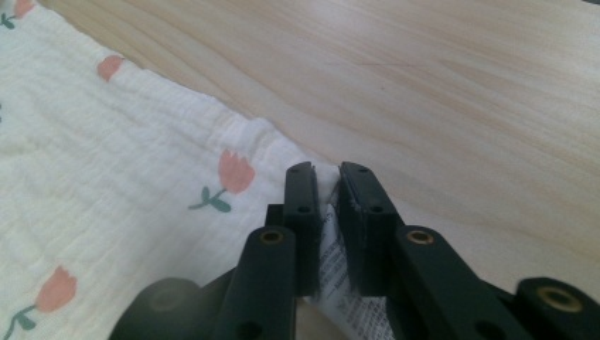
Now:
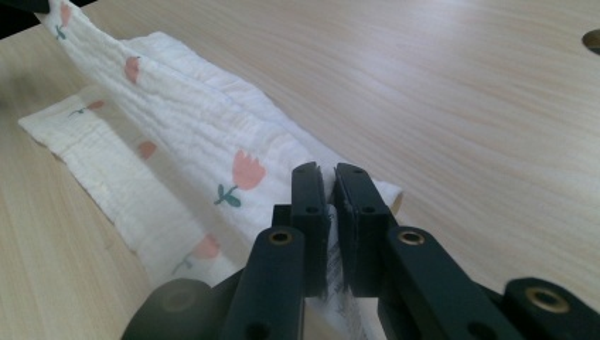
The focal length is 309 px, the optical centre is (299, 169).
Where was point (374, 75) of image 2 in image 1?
[228, 54]
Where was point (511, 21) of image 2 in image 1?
out of view
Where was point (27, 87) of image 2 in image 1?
out of view
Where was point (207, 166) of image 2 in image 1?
moved
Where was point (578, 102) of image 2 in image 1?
[532, 88]
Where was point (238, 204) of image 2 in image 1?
moved
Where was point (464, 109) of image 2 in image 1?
[357, 114]
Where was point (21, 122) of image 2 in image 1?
out of view
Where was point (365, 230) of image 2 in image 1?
on the gripper
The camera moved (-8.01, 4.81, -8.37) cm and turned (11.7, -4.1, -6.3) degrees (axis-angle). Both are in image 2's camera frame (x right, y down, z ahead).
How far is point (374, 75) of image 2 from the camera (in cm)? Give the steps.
In image 1: (228, 54)
Lens distortion: small
Corrected for the turn = (228, 54) rotated by (-11.7, 4.1, 6.3) degrees = (263, 117)
Parallax in x = 263 − 374 = -111 px
Pixels from centre = 263 − 299 = -36 px
Depth = (focal length × move right − pixels from centre × move ahead) ÷ parallax = (309 × (-8.01) − (-36) × (-8.37)) ÷ (-111) = (-2475.09 − 301.32) ÷ (-111) = -2776.41 ÷ (-111) = 25.0 cm
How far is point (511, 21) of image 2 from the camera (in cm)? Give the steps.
In image 1: out of view, so can't triangulate
Depth ≈ 27.4 cm
